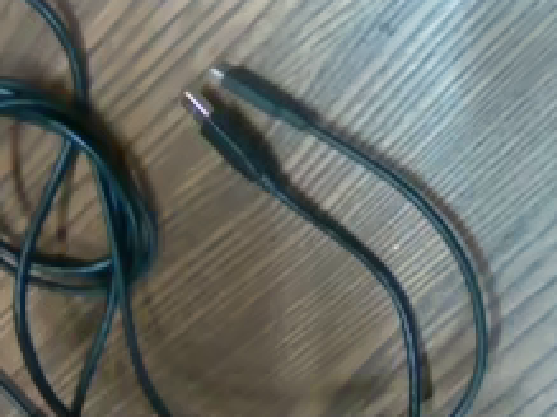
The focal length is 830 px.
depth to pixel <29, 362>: 389 mm
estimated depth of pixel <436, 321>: 315 mm
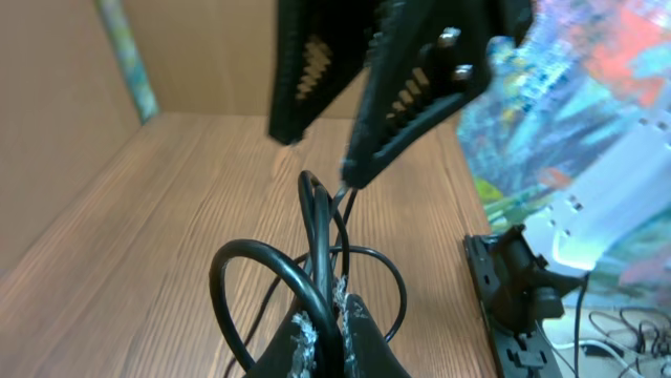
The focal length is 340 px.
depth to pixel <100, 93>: 719 mm
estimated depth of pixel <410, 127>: 144 mm
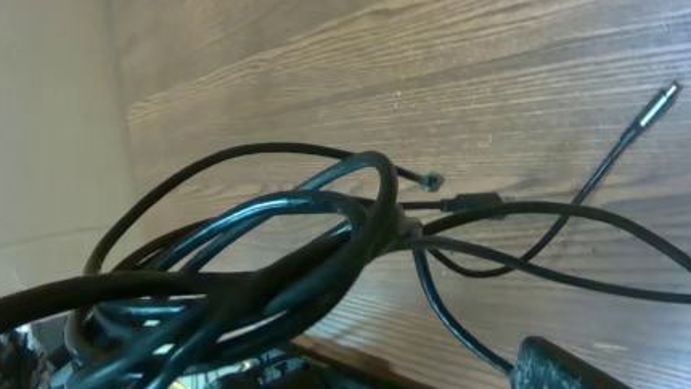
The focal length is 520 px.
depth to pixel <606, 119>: 353 mm
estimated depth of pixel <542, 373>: 91 mm
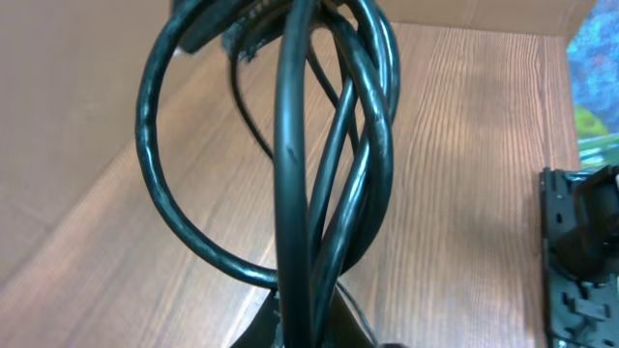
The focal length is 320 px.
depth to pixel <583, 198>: 318 mm
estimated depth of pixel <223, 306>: 429 mm
